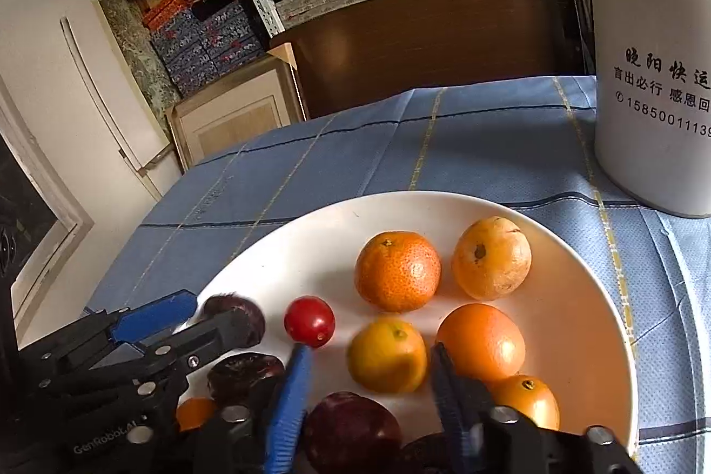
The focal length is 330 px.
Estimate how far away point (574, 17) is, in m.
0.585
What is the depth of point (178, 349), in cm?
11.3
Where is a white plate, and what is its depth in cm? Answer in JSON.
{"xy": [586, 277], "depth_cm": 13.3}
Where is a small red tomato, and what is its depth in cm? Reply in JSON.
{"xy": [309, 322], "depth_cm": 17.4}
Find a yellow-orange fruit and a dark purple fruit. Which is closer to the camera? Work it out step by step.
Yellow-orange fruit: pixel (386, 355), depth ≈ 13.5 cm
Dark purple fruit: pixel (352, 436), depth ≈ 11.0 cm
Depths: 11.0 < 13.5
Closer to the camera: dark purple fruit
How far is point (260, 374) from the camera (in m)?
0.151
